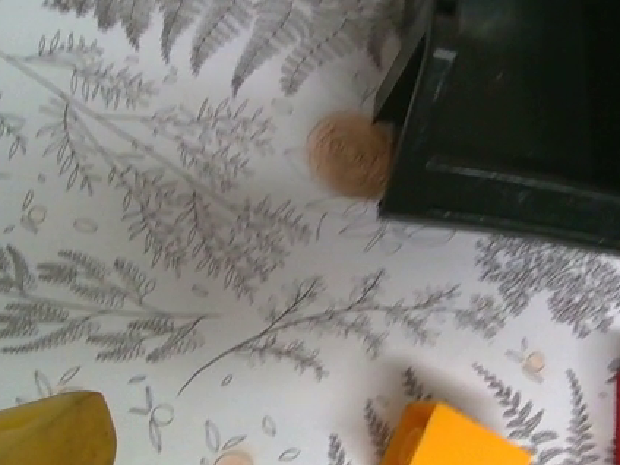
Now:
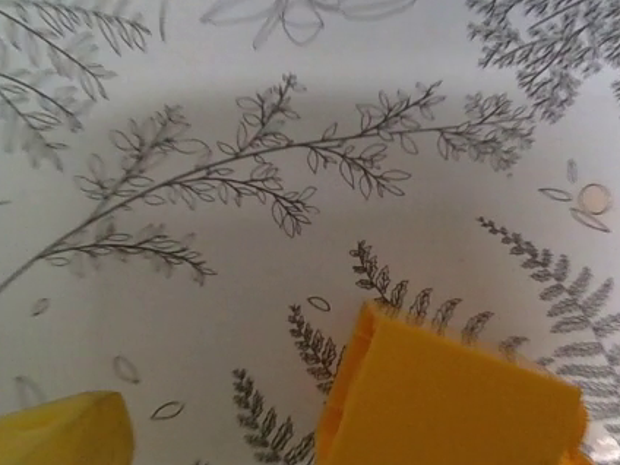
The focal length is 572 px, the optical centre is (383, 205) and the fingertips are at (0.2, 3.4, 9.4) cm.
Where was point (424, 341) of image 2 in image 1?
[457, 416]
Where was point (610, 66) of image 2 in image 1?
[547, 289]
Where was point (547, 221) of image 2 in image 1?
[510, 371]
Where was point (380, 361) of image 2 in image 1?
[436, 423]
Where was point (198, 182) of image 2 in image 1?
[325, 320]
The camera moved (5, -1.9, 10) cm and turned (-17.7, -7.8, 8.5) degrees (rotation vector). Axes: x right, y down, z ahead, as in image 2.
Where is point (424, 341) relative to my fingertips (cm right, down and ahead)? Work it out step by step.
In image 1: (457, 416)
Lens distortion: small
Without the rotation = (457, 416) rotated by (17.7, 7.8, -8.5) degrees = (548, 216)
Disparity in y = 216 - 341 = -125 px
Pixels from centre = 216 - 205 = 11 px
Depth = (focal length * move down - pixels from centre * move ahead) / disparity = (572 * (-1.9) - 11 * 10) / (-125) = (-1086.8 - 110) / (-125) = -1196.8 / (-125) = 9.6 cm
Right of the camera = (x - centre x) * depth / focal length = (424 - 383) * 9.6 / 572 = 0.7 cm
Down from the camera = (y - centre y) * depth / focal length = (341 - 205) * 9.6 / 572 = 2.3 cm
Offset = (right, down, depth) - fingertips = (0.7, 2.3, 9.6) - (0.2, 3.4, 9.4) = (0.5, -1.1, 0.2) cm
Between the fingers? maybe
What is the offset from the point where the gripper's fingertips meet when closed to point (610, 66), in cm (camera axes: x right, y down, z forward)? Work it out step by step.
In image 1: (547, 289)
Lens distortion: small
Without the rotation = (547, 289) rotated by (17.7, 7.8, -8.5) degrees = (635, 78)
Disparity in x = 635 - 610 = 25 px
Pixels from centre = 635 - 383 = 252 px
Depth = (focal length * move right - pixels from centre * move ahead) / disparity = (572 * 5 - 252 * 10) / 25 = (2860 - 2520) / 25 = 340 / 25 = 13.6 cm
Right of the camera = (x - centre x) * depth / focal length = (610 - 383) * 13.6 / 572 = 5.4 cm
Down from the camera = (y - centre y) * depth / focal length = (66 - 205) * 13.6 / 572 = -3.3 cm
Offset = (right, down, depth) - fingertips = (5.4, -3.3, 13.6) - (0.2, 3.4, 9.4) = (5.2, -6.7, 4.2) cm
Between the fingers? no
